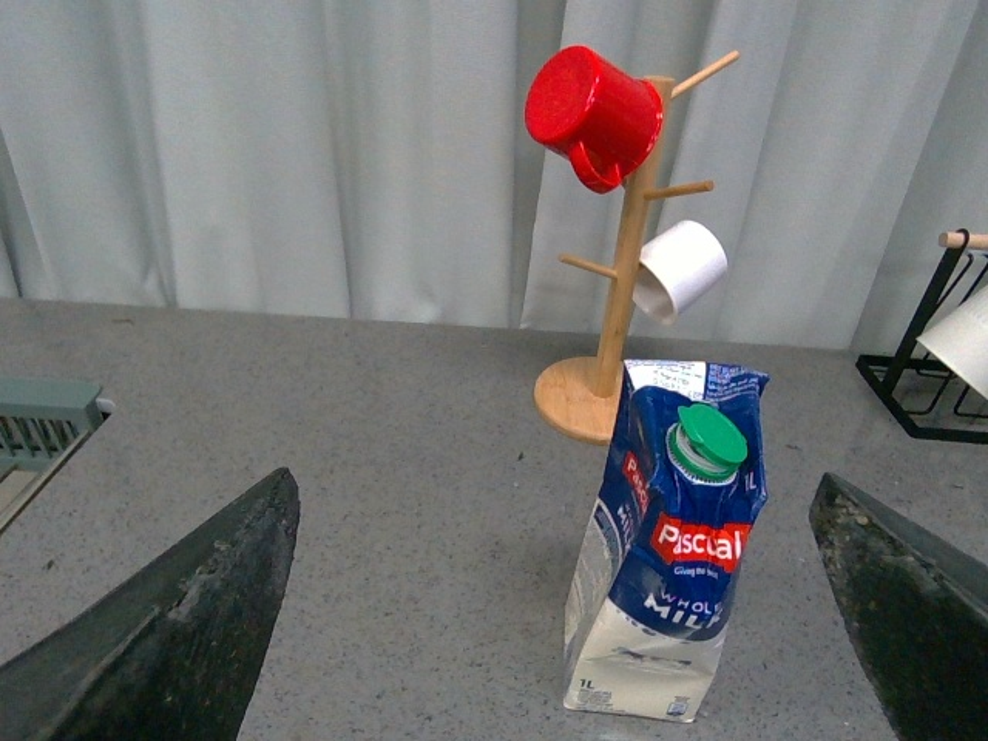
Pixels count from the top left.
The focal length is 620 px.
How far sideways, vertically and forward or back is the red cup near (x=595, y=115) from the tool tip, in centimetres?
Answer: 5.5 centimetres right, 1.8 centimetres up and 34.0 centimetres forward in the hand's frame.
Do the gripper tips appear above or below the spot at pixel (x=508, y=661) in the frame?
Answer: In the frame, the gripper tips are above the spot at pixel (x=508, y=661).
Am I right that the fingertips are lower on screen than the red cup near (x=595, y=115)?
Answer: Yes.
